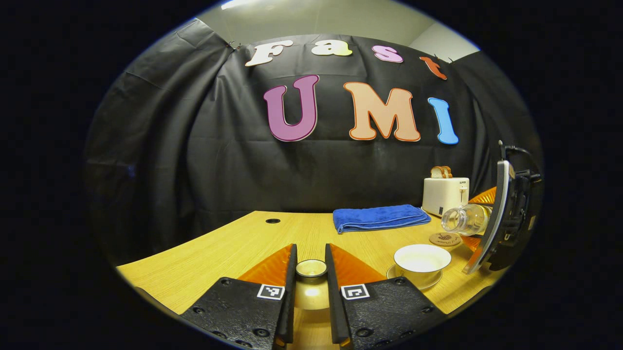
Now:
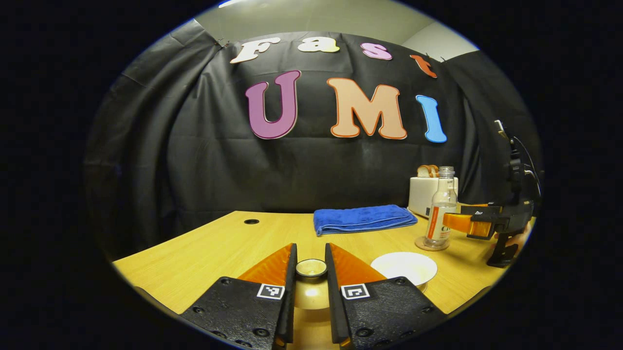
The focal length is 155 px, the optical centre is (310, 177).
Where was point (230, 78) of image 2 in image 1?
[246, 80]
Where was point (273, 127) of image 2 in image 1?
[293, 130]
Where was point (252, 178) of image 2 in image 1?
[272, 179]
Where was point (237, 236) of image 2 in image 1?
[260, 235]
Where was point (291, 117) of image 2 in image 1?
[311, 120]
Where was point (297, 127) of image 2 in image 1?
[317, 130]
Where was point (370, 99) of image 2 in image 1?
[385, 102]
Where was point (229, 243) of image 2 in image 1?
[254, 241]
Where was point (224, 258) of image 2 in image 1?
[252, 256]
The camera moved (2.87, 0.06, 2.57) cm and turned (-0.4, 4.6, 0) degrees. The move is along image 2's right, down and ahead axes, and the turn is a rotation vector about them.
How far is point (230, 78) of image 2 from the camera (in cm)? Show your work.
Match in image 1: (246, 80)
Lens distortion: too large to triangulate
Depth: about 58.8 cm
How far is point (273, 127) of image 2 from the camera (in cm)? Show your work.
Match in image 1: (293, 130)
Lens distortion: too large to triangulate
Depth: about 58.5 cm
